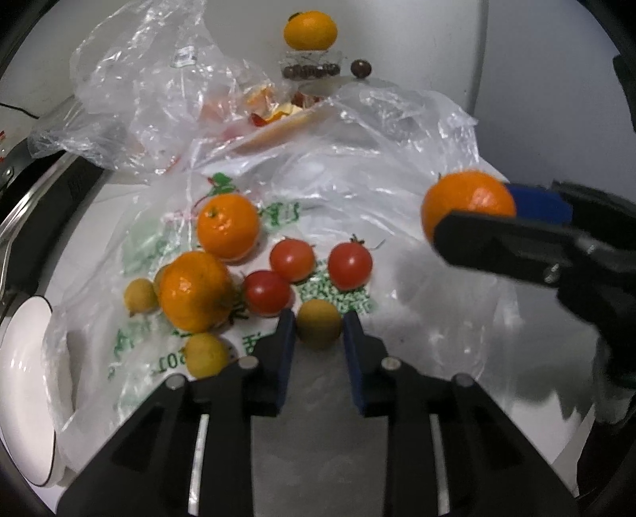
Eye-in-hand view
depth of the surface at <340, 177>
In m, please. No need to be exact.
0.17 meters

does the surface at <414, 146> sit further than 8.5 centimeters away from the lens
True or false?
True

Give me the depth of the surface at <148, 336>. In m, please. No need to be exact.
0.13 meters

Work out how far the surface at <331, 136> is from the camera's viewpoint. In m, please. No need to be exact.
0.15 meters

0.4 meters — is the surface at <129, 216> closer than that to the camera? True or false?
True

